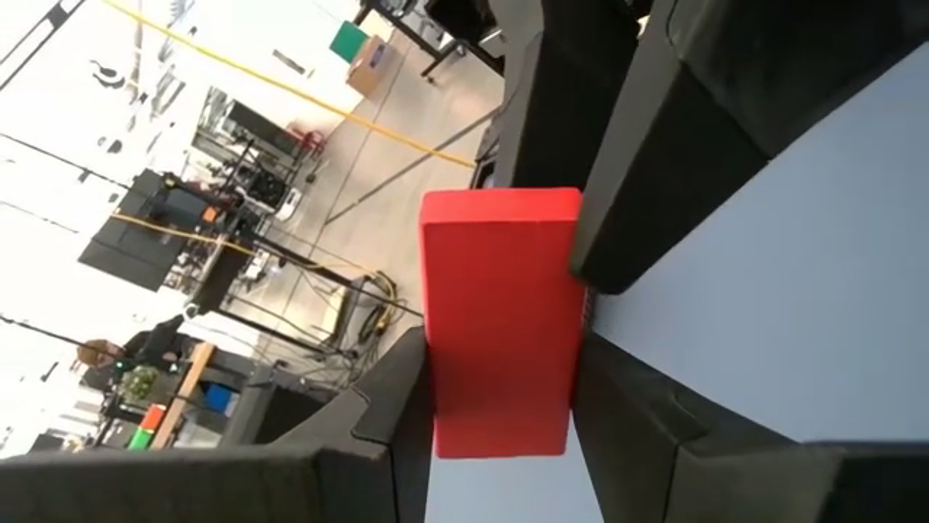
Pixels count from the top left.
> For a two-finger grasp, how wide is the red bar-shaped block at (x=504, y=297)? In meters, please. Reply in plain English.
To fit around the red bar-shaped block at (x=504, y=297), the fingers should spread 0.034 meters.
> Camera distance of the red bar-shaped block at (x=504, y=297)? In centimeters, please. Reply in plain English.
The camera is separated from the red bar-shaped block at (x=504, y=297) by 10.0 centimeters.
